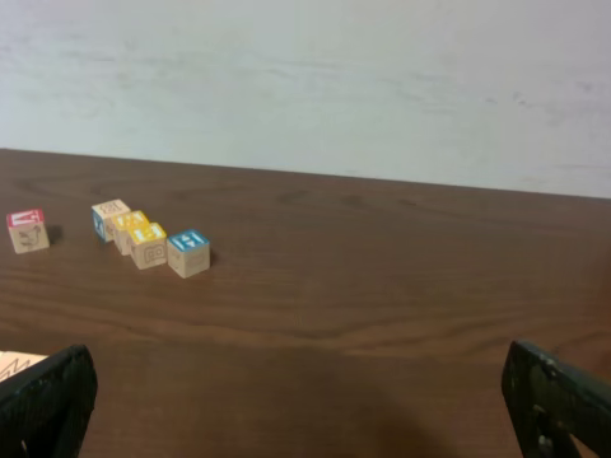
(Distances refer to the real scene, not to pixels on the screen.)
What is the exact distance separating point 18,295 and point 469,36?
57.6cm

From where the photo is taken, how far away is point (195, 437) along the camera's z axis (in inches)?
9.88

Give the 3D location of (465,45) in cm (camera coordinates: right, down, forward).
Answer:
(20.5, -23.7, 53.5)

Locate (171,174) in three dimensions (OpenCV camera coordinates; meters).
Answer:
(-0.185, -0.075, 0.562)

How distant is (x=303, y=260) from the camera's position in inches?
16.65

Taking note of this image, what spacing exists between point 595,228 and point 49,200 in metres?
0.691

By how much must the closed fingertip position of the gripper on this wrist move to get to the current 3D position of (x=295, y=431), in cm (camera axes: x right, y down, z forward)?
(-0.2, 9.4, 16.7)

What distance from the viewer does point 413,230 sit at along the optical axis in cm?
49.9

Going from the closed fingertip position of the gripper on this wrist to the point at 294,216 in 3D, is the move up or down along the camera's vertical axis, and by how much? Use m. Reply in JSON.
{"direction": "up", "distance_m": 0.049}

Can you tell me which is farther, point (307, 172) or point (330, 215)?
point (307, 172)

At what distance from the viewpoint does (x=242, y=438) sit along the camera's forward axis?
10.00 inches

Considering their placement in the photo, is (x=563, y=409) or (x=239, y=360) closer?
(x=563, y=409)

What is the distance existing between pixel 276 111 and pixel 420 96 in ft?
0.644

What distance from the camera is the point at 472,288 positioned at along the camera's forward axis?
1.355ft

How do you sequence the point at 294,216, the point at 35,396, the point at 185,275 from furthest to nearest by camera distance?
1. the point at 294,216
2. the point at 185,275
3. the point at 35,396

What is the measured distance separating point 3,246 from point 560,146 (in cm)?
71.5

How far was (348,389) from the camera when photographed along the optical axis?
11.57 inches

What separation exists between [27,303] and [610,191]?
776 mm

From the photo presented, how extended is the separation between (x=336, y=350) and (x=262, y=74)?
37.9cm

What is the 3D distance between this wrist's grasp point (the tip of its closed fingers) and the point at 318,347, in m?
0.238

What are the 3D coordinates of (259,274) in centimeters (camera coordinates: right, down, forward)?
(-4.5, 4.3, 39.6)

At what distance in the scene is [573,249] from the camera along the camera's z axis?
50.0 centimetres

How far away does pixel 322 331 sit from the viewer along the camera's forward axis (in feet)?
1.117

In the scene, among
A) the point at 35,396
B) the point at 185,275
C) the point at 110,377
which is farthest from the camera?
the point at 185,275

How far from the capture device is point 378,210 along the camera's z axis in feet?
1.758

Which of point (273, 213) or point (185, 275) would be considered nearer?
point (185, 275)

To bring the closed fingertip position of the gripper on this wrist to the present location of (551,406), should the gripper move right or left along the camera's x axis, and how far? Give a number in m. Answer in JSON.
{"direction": "right", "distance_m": 0.050}
